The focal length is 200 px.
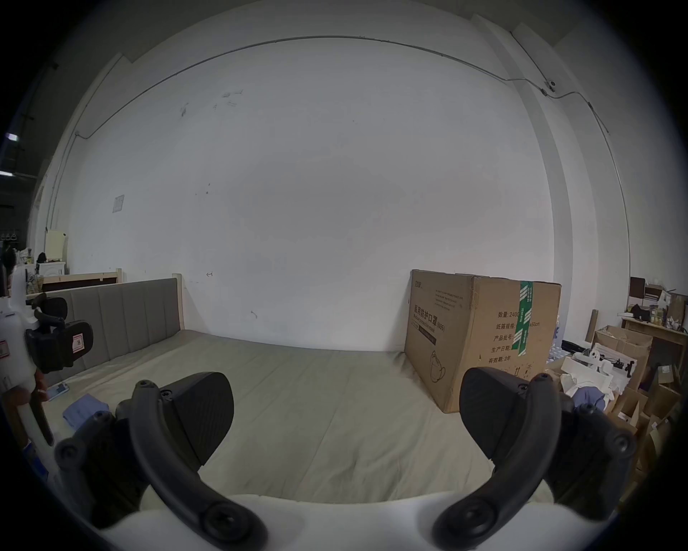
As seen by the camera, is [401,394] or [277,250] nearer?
[401,394]

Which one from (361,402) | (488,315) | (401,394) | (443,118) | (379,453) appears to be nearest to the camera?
(379,453)

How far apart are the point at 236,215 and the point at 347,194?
69.1cm

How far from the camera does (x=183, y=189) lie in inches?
42.69

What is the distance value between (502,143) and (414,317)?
155.0cm

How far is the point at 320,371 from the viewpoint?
34.54 inches

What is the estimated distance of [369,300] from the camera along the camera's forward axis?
115.1 centimetres

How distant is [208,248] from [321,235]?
0.748 metres

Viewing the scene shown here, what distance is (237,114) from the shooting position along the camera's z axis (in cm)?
106.5

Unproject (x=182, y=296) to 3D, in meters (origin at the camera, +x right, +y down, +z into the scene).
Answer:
(-1.120, 0.142, 1.131)

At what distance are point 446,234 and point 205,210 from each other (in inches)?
60.83

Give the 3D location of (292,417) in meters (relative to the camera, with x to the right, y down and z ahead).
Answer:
(-0.164, 0.450, 0.539)

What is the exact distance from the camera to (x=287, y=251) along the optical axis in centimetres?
113.0

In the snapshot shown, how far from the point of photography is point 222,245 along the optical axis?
1.123 meters

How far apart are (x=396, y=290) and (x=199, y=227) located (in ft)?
4.339

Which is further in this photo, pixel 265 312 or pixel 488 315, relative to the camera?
pixel 265 312

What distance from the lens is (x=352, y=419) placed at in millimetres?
556

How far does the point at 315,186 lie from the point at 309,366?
38.45 inches

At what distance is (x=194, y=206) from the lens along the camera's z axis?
1100mm

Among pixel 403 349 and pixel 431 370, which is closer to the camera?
pixel 431 370

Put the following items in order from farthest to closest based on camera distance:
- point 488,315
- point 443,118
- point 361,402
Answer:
point 443,118 > point 361,402 > point 488,315

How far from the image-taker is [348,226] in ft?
3.690

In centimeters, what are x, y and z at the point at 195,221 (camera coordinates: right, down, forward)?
(-99.6, -36.4, 110.7)
